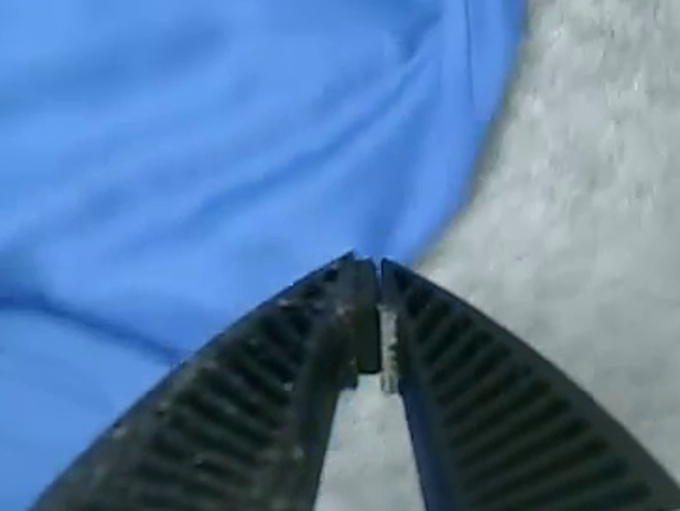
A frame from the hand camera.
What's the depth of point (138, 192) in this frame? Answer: Roughly 20.8 cm.
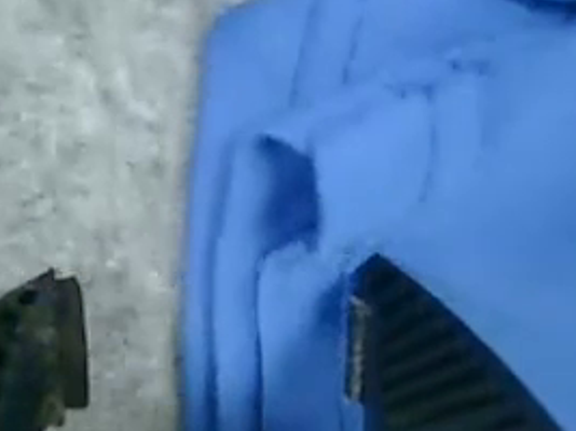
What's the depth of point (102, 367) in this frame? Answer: Roughly 13.3 cm.
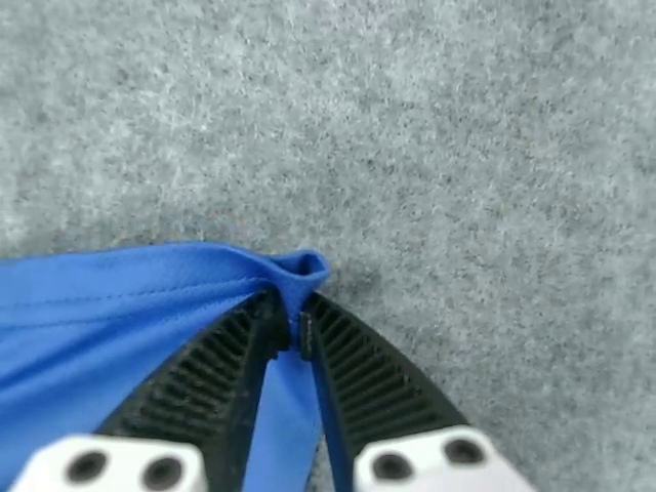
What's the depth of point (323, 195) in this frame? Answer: Roughly 14.1 cm.
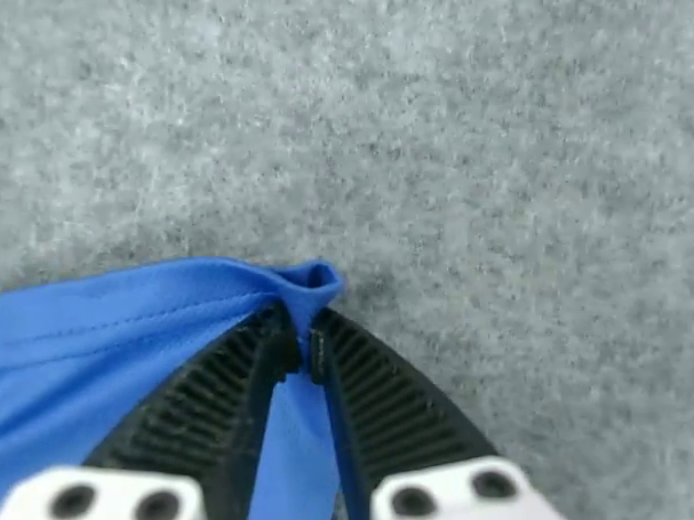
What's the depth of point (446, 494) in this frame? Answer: Roughly 7.6 cm.
